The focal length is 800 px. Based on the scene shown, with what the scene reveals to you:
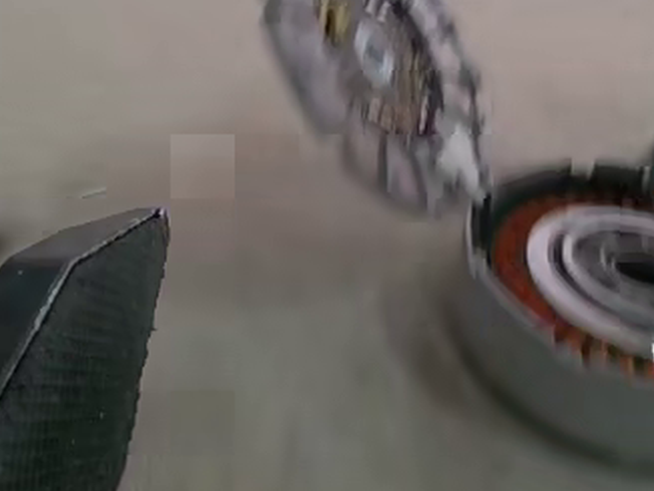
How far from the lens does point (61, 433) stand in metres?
0.072

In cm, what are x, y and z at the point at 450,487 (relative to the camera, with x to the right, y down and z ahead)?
(2.4, 4.7, 15.7)

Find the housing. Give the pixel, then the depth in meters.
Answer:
(604, 337), 0.160 meters

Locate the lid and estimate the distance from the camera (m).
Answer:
[370, 49], 0.175 m

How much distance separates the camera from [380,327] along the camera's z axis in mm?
193

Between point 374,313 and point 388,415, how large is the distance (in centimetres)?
3.3

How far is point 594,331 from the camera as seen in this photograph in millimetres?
161

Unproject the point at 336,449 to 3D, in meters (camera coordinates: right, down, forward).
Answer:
(0.002, 0.041, 0.162)

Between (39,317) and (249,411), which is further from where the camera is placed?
(249,411)

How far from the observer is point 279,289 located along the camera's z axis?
0.668 ft

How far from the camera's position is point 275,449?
0.161 meters

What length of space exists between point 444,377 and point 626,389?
1.69 inches

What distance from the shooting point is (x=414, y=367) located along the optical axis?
0.183m

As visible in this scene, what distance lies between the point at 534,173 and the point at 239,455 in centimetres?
10.1

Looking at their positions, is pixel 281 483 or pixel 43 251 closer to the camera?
pixel 43 251

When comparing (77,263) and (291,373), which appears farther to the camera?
(291,373)

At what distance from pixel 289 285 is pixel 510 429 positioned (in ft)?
0.219

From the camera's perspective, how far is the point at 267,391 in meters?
0.174

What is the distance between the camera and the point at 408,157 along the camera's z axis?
0.173 metres
